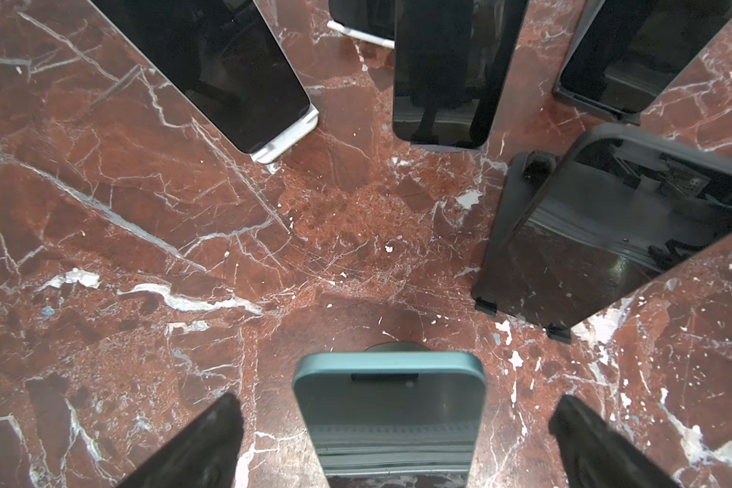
Direction check: does moving the teal-edged phone to the folding stand at <625, 223> mean going left or right in the image? -> right
For moving the folding stand at <625, 223> to the teal-edged phone, state the direction in the image: up or down. -> down
